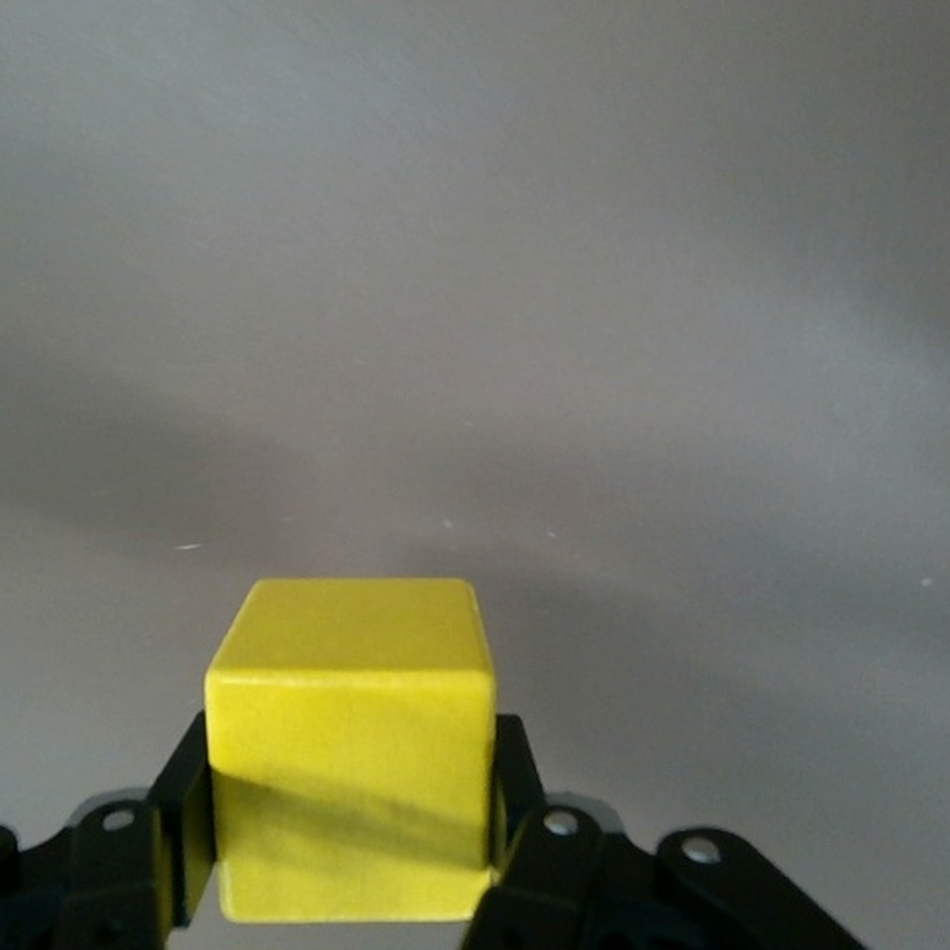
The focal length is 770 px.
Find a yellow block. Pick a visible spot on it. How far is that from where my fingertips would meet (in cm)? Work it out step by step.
Where the fingertips would meet: at (364, 757), depth ≈ 16.4 cm
Yellow block: at (351, 687), depth ≈ 13.0 cm
Ahead = object depth - fingertip depth = 13.0 - 16.4 = -3.4 cm
Right of the fingertips ≈ 0.0 cm
Down from the fingertips ≈ -2.4 cm
Straight-line distance = √(ahead² + right² + down²) = √((-3.4)² + 0.0² + (-2.4)²) = 4.2 cm
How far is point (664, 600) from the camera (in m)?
0.300
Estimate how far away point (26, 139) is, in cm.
26.6
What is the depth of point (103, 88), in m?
0.260
